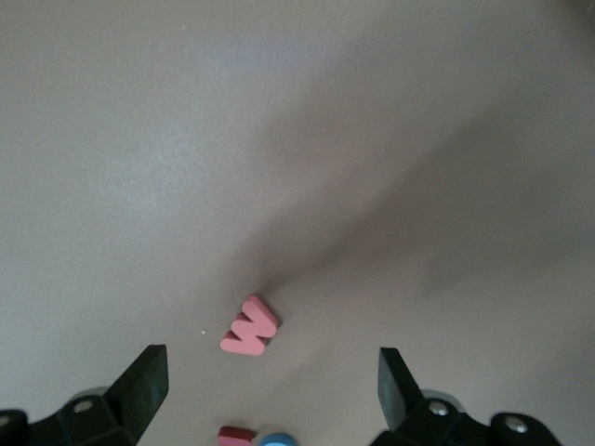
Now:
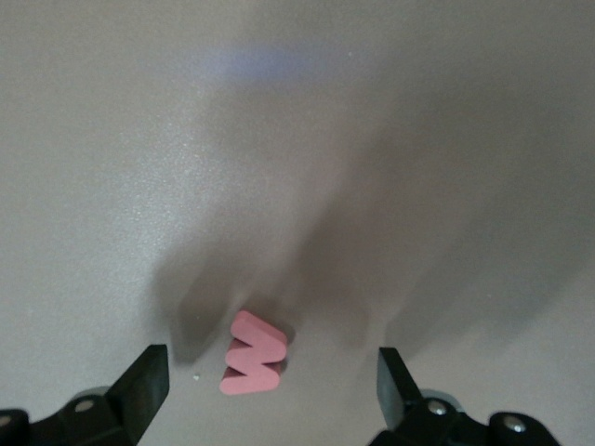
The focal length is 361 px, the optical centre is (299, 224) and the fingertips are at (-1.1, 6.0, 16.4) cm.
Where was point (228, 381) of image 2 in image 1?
[227, 341]
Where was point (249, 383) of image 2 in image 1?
[243, 347]
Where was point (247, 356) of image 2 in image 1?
[247, 328]
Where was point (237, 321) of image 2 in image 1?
[247, 302]
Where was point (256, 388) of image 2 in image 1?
[246, 352]
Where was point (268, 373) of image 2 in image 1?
[257, 344]
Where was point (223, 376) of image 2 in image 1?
[224, 337]
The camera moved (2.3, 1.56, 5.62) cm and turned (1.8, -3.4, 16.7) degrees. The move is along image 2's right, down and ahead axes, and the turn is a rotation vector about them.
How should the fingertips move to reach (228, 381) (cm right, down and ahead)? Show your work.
Match in image 1: (227, 341)
Lens distortion: small
With the camera's turn undone = (227, 341) rotated by (-1.8, 3.4, -16.7) degrees = (286, 365)
Parallax in x = 286 − 228 = 58 px
Pixels from centre = 286 − 299 = -13 px
Depth = (focal length × move right − pixels from centre × move ahead) / parallax = (361 × 2.3 − (-13) × 5.62) / 58 = (830.3 − (-73.06)) / 58 = 903.36 / 58 = 15.6 cm
Right of the camera = (x − centre x) × depth / focal length = (228 − 299) × 15.6 / 361 = -3.1 cm
Down from the camera = (y − centre y) × depth / focal length = (381 − 224) × 15.6 / 361 = 6.8 cm
Offset = (right, down, depth) − fingertips = (-3.1, 6.8, 15.6) − (-1.1, 6.0, 16.4) = (-2.0, 0.8, -0.8) cm
Between the fingers? maybe
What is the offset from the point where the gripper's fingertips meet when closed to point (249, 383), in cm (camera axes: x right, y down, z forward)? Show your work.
Match in image 1: (243, 347)
Lens distortion: small
With the camera's turn undone = (243, 347) rotated by (-1.8, 3.4, -16.7) degrees = (303, 367)
Parallax in x = 303 − 249 = 54 px
Pixels from centre = 303 − 299 = 4 px
Depth = (focal length × move right − pixels from centre × move ahead) / parallax = (361 × 2.3 − 4 × 5.62) / 54 = (830.3 − 22.48) / 54 = 807.82 / 54 = 15.0 cm
Right of the camera = (x − centre x) × depth / focal length = (249 − 299) × 15.0 / 361 = -2.1 cm
Down from the camera = (y − centre y) × depth / focal length = (383 − 224) × 15.0 / 361 = 6.6 cm
Offset = (right, down, depth) − fingertips = (-2.1, 6.6, 15.0) − (-1.1, 6.0, 16.4) = (-1.0, 0.6, -1.4) cm
Between the fingers? yes
